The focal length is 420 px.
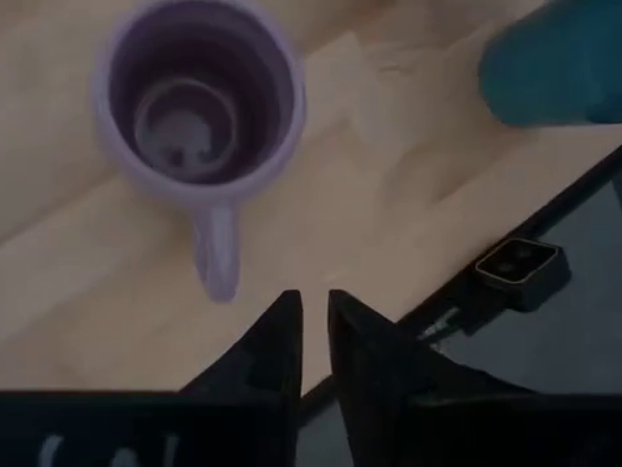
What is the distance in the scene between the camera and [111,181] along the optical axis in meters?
0.245

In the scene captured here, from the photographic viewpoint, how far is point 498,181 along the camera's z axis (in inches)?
13.54

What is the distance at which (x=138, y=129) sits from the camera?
0.244 metres

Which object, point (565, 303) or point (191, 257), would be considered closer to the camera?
point (191, 257)

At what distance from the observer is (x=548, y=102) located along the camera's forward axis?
0.915ft

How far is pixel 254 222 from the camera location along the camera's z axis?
0.916 ft

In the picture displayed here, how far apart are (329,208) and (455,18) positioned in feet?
0.547

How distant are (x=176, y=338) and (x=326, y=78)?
0.199m

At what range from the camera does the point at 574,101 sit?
10.33 inches

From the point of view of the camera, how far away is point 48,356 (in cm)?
24.4

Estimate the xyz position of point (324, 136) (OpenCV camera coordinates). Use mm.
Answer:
(8, -66, 289)

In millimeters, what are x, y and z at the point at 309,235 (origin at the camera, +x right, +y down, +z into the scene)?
(-1, 1, 294)

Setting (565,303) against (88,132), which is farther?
(565,303)

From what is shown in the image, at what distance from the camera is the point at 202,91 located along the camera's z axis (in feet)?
0.825

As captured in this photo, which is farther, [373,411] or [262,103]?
[262,103]

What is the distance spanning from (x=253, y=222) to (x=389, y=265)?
108mm

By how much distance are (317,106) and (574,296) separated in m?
0.286
